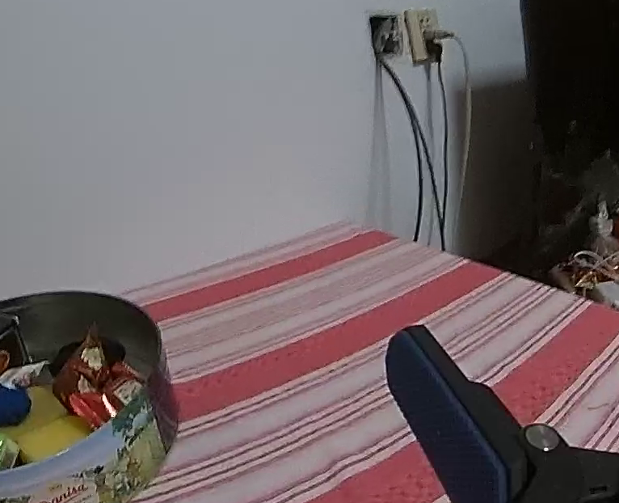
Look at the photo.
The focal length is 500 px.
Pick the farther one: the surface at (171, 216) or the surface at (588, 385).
The surface at (171, 216)
